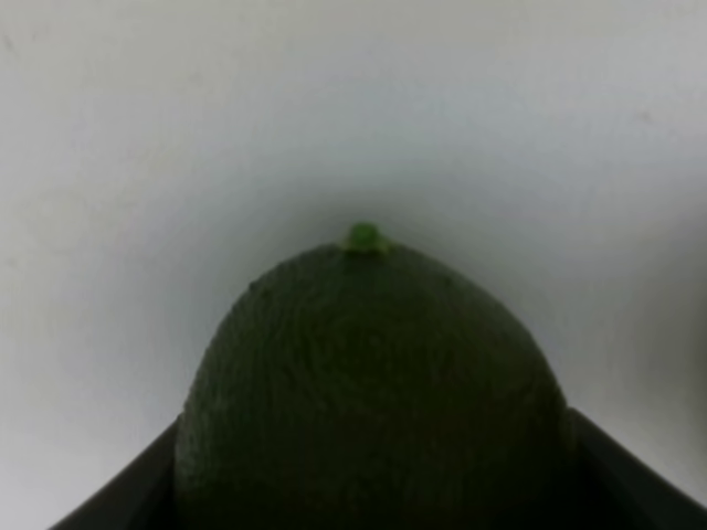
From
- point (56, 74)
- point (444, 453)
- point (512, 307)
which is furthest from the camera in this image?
point (512, 307)

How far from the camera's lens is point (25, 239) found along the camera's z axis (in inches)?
4.38

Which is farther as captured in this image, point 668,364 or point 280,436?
point 668,364

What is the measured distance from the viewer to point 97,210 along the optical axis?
0.363 feet

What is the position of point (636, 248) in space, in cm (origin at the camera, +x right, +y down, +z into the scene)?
(5.0, -0.3, 12.2)

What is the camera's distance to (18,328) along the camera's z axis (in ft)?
0.380

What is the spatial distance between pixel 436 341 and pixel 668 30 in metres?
0.070

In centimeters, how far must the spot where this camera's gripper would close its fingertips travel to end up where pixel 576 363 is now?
4.0

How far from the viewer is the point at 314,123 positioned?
4.32 inches

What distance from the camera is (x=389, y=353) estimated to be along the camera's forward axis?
7.8 centimetres

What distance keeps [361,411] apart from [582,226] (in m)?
0.064

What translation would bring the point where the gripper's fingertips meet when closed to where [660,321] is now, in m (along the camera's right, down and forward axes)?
(0.053, -0.020, 0.004)

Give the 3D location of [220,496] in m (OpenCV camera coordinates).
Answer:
(-0.016, 0.026, 0.076)

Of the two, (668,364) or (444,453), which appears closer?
(444,453)

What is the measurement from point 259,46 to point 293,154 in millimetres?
17

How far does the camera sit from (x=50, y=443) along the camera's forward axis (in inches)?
4.84

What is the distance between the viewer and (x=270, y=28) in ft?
0.340

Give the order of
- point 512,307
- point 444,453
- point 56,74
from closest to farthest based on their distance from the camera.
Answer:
point 444,453
point 56,74
point 512,307

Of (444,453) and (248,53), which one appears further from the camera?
(248,53)

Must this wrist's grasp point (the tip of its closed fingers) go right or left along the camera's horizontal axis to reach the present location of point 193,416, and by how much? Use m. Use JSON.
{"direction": "left", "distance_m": 0.024}

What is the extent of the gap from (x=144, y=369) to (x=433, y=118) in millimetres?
67

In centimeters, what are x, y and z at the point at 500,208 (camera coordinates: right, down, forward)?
(2.5, -1.0, 11.7)

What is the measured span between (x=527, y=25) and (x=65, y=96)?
0.240 ft

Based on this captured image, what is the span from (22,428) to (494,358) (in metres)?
0.088

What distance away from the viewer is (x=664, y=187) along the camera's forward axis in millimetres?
118

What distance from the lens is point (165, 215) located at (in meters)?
0.112
